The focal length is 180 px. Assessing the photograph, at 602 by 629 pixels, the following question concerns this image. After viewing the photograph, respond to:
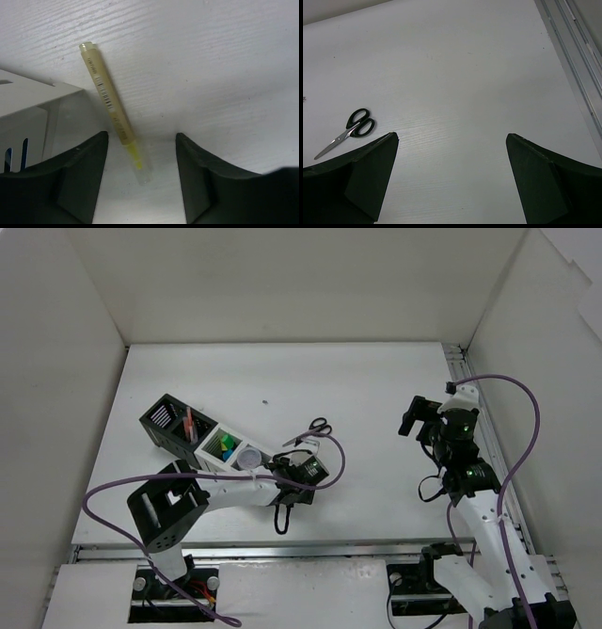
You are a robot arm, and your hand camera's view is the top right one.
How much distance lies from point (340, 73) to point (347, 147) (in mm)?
199

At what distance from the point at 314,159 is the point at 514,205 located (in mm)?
421

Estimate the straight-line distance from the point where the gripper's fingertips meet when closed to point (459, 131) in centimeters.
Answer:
21.7

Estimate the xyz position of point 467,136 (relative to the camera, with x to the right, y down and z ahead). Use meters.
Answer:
(0.033, 0.048, 0.359)

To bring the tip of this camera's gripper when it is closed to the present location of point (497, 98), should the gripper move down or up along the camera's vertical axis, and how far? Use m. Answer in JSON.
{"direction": "up", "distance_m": 0.046}

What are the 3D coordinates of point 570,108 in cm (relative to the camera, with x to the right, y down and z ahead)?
(22.4, -0.5, 34.0)

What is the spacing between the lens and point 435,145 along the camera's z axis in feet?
1.193

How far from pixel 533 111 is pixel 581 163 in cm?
28.6

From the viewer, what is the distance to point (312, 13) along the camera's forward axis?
543 millimetres

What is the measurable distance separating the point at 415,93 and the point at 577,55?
13.87 inches

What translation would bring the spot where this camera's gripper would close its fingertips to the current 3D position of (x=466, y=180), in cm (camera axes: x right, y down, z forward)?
(2.9, 10.5, 18.3)

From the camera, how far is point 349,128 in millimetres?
407

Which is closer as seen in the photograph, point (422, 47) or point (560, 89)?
point (560, 89)

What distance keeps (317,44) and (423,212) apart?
1.756 ft

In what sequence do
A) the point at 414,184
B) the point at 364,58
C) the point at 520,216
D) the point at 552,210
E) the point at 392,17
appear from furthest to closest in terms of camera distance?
the point at 392,17 > the point at 364,58 > the point at 414,184 > the point at 520,216 > the point at 552,210

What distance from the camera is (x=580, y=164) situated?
0.083 m

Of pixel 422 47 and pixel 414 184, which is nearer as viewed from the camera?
pixel 414 184

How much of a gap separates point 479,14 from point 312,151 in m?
0.508

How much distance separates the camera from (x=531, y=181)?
101mm

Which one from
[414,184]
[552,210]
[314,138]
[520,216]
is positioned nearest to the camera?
[552,210]

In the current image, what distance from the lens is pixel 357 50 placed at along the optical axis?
0.486m

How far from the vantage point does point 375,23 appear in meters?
0.508

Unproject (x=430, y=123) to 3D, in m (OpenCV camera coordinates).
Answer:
(-0.042, 0.024, 0.382)

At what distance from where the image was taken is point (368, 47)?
0.483m

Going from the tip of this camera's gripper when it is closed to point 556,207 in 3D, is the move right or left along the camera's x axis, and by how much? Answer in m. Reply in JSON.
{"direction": "right", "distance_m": 0.045}

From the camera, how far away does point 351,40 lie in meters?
0.503
